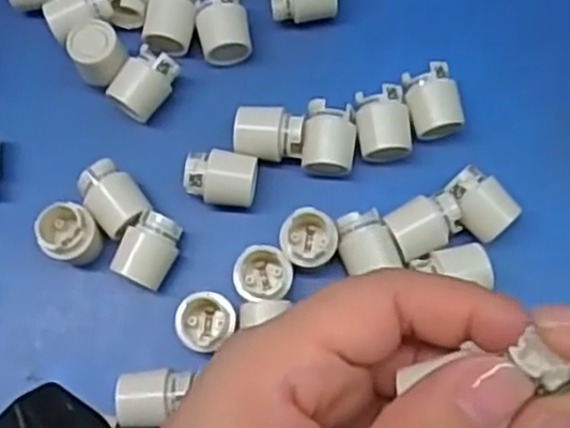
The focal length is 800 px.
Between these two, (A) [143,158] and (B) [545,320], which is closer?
(B) [545,320]

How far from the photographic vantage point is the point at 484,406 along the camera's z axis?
16.7 cm

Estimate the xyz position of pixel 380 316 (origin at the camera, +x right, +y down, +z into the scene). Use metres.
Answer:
(0.022, 0.024, 0.184)

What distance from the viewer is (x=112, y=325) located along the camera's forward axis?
1.023 ft

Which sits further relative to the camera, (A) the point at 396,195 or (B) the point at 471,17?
(B) the point at 471,17

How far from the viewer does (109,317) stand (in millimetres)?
312

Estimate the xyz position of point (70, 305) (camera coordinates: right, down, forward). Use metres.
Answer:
(-0.084, 0.036, 0.315)

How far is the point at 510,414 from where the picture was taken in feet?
0.55

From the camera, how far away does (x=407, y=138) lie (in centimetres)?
31.4

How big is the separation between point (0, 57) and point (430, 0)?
191 millimetres

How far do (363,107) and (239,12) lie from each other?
66 mm

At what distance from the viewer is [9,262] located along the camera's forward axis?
0.32 meters

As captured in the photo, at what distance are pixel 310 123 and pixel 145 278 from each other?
8.7 cm

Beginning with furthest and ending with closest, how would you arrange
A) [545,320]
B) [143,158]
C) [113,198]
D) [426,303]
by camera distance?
[143,158] → [113,198] → [426,303] → [545,320]

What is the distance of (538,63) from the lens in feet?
1.12

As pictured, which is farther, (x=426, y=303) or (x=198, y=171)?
(x=198, y=171)

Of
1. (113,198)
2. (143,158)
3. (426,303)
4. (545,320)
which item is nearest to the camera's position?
(545,320)

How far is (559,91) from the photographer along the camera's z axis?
1.108 feet

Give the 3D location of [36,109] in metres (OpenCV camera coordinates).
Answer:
(-0.106, -0.045, 0.343)

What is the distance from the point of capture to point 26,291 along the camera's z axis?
319 mm

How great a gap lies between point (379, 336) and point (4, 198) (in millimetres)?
204

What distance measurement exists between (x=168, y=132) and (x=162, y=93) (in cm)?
1.8

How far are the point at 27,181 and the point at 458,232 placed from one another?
0.584 feet
